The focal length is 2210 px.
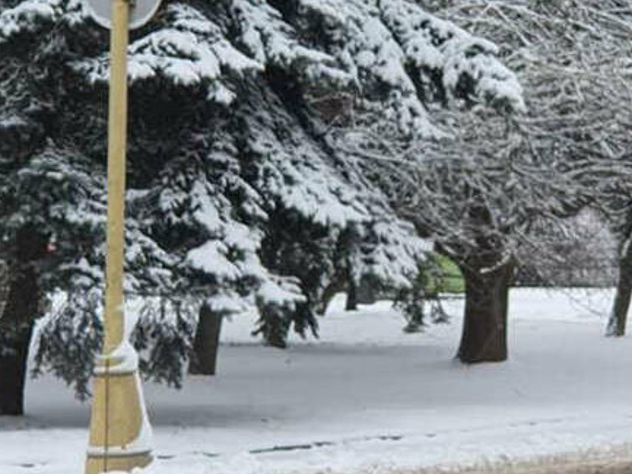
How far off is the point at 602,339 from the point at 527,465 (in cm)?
1655

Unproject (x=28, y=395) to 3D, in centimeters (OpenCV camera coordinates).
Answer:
(-280, 156, 2204)

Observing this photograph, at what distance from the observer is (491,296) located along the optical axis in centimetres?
2553

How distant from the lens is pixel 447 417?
1981 cm

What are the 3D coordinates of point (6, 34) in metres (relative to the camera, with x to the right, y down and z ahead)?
(-2.28, -1.51, 16.73)

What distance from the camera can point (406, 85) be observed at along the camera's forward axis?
1775 cm

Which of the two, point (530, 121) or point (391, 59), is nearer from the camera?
point (391, 59)

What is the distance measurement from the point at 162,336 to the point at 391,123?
2.90 meters

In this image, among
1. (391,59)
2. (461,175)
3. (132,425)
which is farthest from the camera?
(461,175)

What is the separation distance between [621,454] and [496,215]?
20.0 feet

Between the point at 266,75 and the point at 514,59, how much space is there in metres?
3.43

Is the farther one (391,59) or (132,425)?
(391,59)

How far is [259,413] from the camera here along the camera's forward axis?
2051 centimetres

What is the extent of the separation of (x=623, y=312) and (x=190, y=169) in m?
14.8

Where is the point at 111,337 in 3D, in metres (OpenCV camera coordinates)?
(-1.31, 0.65, 14.51)

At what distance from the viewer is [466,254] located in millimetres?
21951

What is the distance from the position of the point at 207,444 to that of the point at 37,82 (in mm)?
3235

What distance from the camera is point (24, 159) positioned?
18.0 m

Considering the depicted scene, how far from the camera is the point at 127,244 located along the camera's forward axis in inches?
678

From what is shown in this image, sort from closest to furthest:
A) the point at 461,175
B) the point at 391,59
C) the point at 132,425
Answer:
the point at 132,425
the point at 391,59
the point at 461,175

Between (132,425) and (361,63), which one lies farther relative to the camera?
(361,63)

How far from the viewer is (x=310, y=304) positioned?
18896 millimetres

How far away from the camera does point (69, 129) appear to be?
59.7 ft
